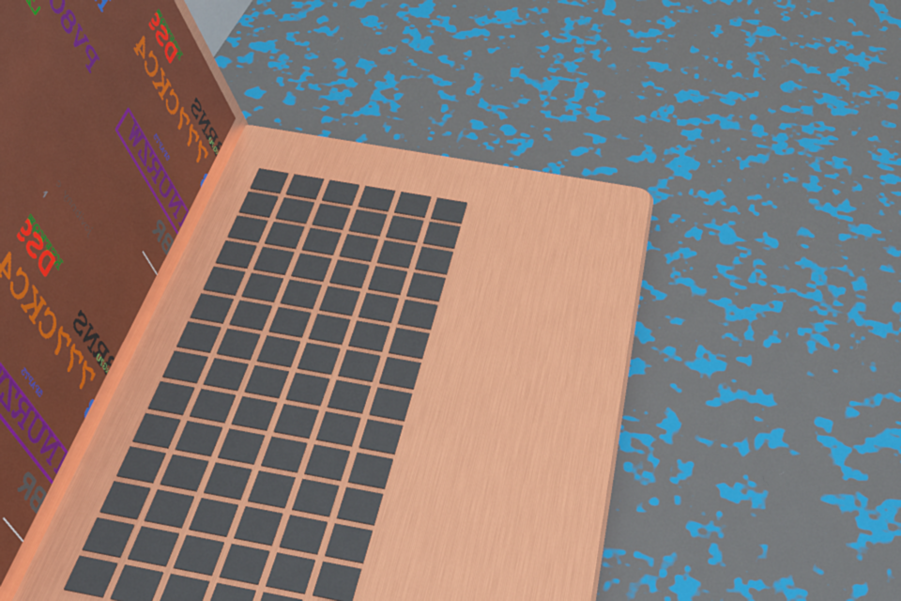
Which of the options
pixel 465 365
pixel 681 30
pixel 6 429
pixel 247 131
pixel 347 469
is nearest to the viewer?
pixel 6 429

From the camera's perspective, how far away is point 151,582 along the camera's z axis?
0.548 metres

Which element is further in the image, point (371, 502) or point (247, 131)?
point (247, 131)

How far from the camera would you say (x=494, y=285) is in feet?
2.214

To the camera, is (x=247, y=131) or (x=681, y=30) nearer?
(x=247, y=131)

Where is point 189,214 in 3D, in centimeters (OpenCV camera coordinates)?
(-13.0, -4.3, 69.0)

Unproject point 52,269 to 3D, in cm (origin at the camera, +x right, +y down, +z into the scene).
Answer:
(-16.7, -1.3, 58.4)

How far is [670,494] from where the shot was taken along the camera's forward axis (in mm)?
606

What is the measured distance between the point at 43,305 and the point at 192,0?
52.5 cm

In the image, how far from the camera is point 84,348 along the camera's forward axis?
1.967 ft

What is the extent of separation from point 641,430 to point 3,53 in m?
0.319

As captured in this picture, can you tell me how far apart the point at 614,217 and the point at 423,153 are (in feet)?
0.356

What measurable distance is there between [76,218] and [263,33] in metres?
0.267

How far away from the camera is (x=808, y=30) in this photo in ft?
2.831

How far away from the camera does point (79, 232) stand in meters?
0.604

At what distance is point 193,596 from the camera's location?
544mm

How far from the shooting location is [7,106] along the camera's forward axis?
22.38 inches
